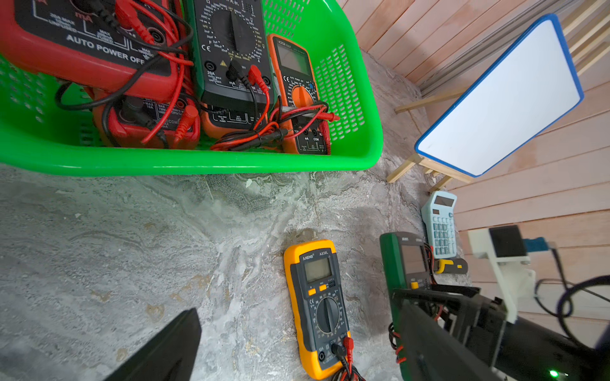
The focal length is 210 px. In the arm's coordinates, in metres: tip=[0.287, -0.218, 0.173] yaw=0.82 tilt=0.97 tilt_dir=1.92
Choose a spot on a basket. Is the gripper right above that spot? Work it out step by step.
Basket: pixel (198, 162)
Where the gripper would land: (213, 296)
Gap right in the picture ≈ -0.045 m
Gap up in the picture ≈ 0.086 m
Picture right, in the arm's axes = (cos(yaw), sin(yaw)) = (cos(0.82), sin(0.82)) = (0.682, 0.731)
Picture up, in the arm's axes = (-sin(yaw), cos(yaw)) = (-0.731, 0.682)
Move = gap right * picture right + gap up * picture up = -0.045 * (0.682, 0.731) + 0.086 * (-0.731, 0.682) = (-0.094, 0.026) m
New position = tip + move = (0.287, -0.218) + (-0.094, 0.026) = (0.193, -0.192) m
Length of the move = sqrt((-0.094)^2 + 0.026^2) = 0.098 m
Lined up (within 0.02 m)? 0.098 >= 0.02, so no
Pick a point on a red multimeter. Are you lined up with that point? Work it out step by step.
Red multimeter: pixel (76, 56)
Where the gripper would land: (213, 296)
Gap right in the picture ≈ -0.116 m
Gap up in the picture ≈ 0.126 m
Picture right, in the arm's axes = (cos(yaw), sin(yaw)) = (cos(0.82), sin(0.82)) = (0.682, 0.731)
Picture up, in the arm's axes = (-sin(yaw), cos(yaw)) = (-0.731, 0.682)
Move = gap right * picture right + gap up * picture up = -0.116 * (0.682, 0.731) + 0.126 * (-0.731, 0.682) = (-0.171, 0.001) m
New position = tip + move = (0.287, -0.218) + (-0.171, 0.001) = (0.116, -0.217) m
Length of the move = sqrt((-0.171)^2 + 0.001^2) = 0.171 m
Lined up (within 0.02 m)? 0.171 >= 0.02, so no
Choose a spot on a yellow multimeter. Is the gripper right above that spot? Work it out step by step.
Yellow multimeter: pixel (318, 306)
Where the gripper would land: (213, 296)
Gap right in the picture ≈ 0.113 m
Gap up in the picture ≈ -0.012 m
Picture right, in the arm's axes = (cos(yaw), sin(yaw)) = (cos(0.82), sin(0.82)) = (0.682, 0.731)
Picture up, in the arm's axes = (-sin(yaw), cos(yaw)) = (-0.731, 0.682)
Move = gap right * picture right + gap up * picture up = 0.113 * (0.682, 0.731) + (-0.012) * (-0.731, 0.682) = (0.086, 0.074) m
New position = tip + move = (0.287, -0.218) + (0.086, 0.074) = (0.373, -0.144) m
Length of the move = sqrt(0.086^2 + 0.074^2) = 0.113 m
Lined up (within 0.02 m)? 0.113 >= 0.02, so no
